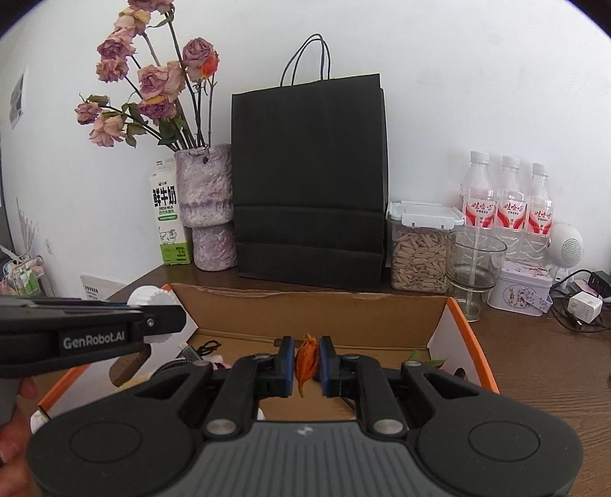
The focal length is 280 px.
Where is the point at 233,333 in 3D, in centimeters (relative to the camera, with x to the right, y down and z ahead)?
(-8.9, 7.1, 33.6)

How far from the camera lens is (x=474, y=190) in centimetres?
38.3

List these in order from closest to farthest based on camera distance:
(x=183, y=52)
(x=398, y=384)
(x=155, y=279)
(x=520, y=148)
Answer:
(x=398, y=384), (x=183, y=52), (x=520, y=148), (x=155, y=279)

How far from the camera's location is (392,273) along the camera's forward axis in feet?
1.416

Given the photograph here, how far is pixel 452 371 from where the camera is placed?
22.0 centimetres

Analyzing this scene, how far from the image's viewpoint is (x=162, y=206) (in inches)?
21.04

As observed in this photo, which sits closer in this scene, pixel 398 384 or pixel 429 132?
pixel 398 384

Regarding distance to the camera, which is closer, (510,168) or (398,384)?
(398,384)

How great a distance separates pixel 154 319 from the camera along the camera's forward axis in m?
0.119

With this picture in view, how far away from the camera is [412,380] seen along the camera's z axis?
0.250 feet

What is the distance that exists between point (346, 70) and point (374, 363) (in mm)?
509

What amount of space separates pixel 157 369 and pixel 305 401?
15.8cm

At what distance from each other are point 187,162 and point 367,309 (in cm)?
39.3

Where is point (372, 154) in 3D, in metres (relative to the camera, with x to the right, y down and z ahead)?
(0.089, -0.165, 0.354)

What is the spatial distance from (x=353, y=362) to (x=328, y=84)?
1.287 ft

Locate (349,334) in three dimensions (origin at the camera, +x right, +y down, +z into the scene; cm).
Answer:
(4.7, 6.4, 30.6)

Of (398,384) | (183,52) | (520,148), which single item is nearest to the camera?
(398,384)

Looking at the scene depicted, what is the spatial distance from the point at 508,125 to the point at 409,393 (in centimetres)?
51.5

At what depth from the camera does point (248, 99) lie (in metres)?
0.392

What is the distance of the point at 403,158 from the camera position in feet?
1.463

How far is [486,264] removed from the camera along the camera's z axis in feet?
0.989

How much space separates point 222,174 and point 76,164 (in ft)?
2.585
